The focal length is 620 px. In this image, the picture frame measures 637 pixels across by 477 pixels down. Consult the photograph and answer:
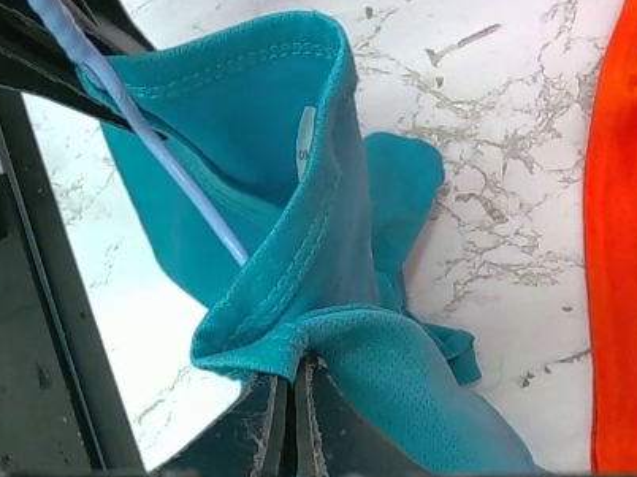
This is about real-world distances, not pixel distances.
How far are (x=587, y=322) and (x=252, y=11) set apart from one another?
343 millimetres

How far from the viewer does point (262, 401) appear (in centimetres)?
10.6

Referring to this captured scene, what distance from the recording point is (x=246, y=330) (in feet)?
0.466

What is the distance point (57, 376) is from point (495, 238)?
1.089 ft

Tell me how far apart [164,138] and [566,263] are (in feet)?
1.144

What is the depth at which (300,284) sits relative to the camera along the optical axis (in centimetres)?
14.6

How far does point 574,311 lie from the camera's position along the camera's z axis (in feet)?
1.413

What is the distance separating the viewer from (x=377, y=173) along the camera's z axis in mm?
438

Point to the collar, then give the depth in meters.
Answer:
(328,328), 0.141 meters

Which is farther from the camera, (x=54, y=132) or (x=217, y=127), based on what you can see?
(x=54, y=132)

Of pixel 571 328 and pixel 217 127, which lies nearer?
pixel 217 127

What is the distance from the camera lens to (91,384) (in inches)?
17.49

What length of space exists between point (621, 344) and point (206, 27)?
1.271ft

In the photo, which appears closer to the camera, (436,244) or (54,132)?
(436,244)

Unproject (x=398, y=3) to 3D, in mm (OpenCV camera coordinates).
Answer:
(62, -182, 493)

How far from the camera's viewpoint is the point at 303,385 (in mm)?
117

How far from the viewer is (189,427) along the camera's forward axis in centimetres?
42.8

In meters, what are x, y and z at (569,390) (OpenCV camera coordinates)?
(0.170, 0.104, 0.418)
